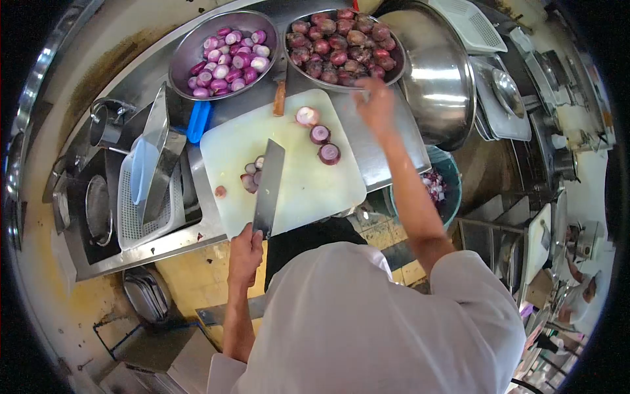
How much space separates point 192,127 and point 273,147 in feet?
0.895

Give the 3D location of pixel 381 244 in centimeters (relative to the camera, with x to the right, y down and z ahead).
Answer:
(51.0, 37.1, 146.1)

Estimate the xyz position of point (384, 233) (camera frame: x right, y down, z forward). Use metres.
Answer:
(0.549, 0.287, 1.503)

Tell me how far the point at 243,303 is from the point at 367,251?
12.15 inches

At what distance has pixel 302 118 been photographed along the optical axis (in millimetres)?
481

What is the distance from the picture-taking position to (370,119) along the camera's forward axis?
346 millimetres

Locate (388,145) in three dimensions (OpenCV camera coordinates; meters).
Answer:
(0.136, -0.094, 0.345)

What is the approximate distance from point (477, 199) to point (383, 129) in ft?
5.445

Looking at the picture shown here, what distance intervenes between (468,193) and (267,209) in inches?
70.07

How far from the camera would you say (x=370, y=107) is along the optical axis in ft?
1.121

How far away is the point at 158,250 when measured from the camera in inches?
21.41

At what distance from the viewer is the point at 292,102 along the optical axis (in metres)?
0.498

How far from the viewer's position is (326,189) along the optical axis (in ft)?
1.672

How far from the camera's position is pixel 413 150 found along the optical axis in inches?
21.59

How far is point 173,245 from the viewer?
54.2cm

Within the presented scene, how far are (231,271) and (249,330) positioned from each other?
0.442 feet

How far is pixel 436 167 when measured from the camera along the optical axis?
1003 mm

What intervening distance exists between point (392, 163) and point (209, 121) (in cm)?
49.9
